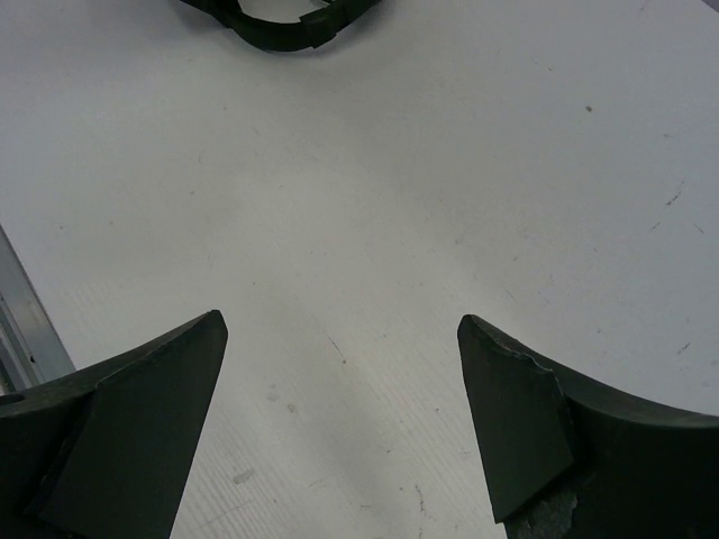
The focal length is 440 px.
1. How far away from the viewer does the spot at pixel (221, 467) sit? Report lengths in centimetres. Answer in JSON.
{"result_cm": 28.5}
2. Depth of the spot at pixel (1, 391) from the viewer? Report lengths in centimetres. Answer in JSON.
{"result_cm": 28.6}
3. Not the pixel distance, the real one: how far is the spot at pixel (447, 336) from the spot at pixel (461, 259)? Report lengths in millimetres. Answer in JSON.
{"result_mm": 63}
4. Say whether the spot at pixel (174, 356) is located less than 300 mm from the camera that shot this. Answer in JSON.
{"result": true}
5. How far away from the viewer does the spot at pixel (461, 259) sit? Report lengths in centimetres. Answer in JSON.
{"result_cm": 34.7}
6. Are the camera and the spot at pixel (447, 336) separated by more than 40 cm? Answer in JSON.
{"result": false}
